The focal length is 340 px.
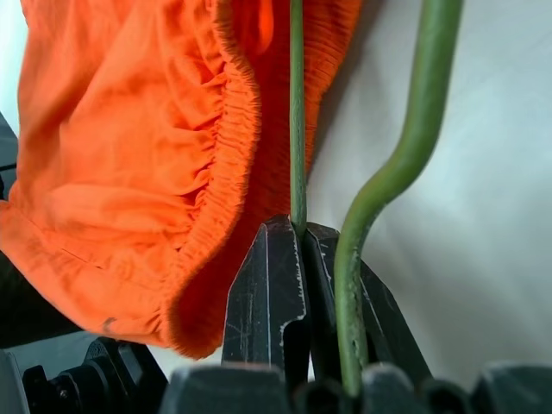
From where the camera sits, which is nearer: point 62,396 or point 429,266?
point 429,266

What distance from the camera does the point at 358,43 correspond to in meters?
0.116

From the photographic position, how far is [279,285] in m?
0.063

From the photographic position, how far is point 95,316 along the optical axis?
0.520ft

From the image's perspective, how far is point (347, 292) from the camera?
60mm

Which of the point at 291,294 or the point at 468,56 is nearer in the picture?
the point at 291,294

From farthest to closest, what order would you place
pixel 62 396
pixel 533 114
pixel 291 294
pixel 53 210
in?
pixel 62 396, pixel 53 210, pixel 533 114, pixel 291 294

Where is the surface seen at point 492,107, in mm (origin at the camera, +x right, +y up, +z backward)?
(64, 28, -98)

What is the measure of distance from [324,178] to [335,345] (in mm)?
71

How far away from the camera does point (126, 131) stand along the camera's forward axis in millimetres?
174

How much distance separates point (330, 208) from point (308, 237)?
4.3cm

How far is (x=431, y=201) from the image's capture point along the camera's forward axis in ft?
0.351

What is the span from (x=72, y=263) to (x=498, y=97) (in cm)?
22.3

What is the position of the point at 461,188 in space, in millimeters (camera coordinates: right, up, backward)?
(57, 5, -102)

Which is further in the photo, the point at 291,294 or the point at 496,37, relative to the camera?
the point at 496,37

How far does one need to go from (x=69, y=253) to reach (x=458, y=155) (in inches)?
8.64

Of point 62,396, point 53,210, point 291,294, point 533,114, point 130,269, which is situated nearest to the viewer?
point 291,294

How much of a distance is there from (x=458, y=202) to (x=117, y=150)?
15.1cm

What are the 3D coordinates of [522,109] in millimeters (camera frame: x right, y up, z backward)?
(69, 26, -93)

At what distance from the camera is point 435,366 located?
106 mm

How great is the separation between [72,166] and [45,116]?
8.2 centimetres

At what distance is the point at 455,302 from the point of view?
103 millimetres

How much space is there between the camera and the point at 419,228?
0.109m
